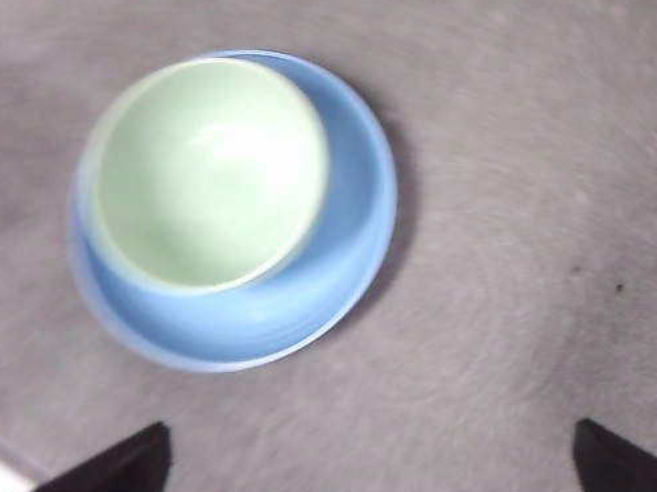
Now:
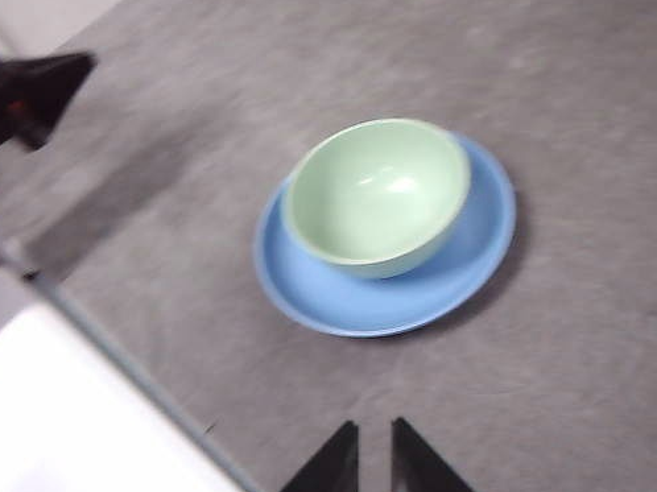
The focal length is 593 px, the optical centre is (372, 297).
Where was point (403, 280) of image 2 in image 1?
[281, 275]
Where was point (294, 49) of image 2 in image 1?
out of view
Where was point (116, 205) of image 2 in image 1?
out of view
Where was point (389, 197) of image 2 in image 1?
[237, 157]
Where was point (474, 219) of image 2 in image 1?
[350, 176]
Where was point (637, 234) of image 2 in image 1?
[548, 162]
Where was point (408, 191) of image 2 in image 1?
[259, 147]
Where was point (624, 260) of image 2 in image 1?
[536, 202]
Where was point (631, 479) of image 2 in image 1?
[573, 475]
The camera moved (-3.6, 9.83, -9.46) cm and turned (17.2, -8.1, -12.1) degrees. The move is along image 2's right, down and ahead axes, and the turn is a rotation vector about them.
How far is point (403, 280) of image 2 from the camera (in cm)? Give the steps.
Match in image 1: (281, 275)
Lens distortion: small
With the camera's turn undone = (281, 275) rotated by (-17.2, 8.1, 12.1) degrees = (352, 445)
Parallax in y = 445 - 280 = 165 px
Pixels from centre = 445 - 297 = 148 px
Depth = (focal length × move down - pixels from centre × move ahead) / parallax = (593 × 9.83 - 148 × (-9.46)) / 165 = (5829.19 - (-1400.08)) / 165 = 7229.27 / 165 = 43.8 cm
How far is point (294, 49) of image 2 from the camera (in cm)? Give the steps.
Match in image 1: out of view, so can't triangulate
Depth by eye ≈ 62.8 cm
